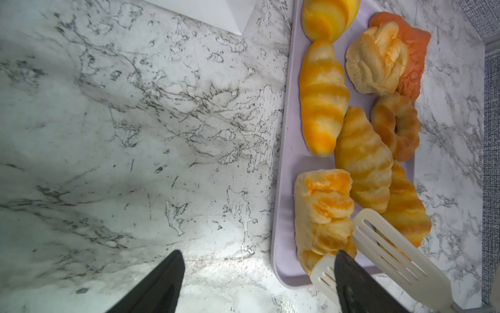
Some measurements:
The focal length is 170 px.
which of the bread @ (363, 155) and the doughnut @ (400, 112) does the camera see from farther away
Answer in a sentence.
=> I think the doughnut.
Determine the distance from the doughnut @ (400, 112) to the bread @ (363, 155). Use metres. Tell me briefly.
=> About 0.138 meters apart.
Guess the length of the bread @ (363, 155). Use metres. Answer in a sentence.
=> That's around 0.104 meters.
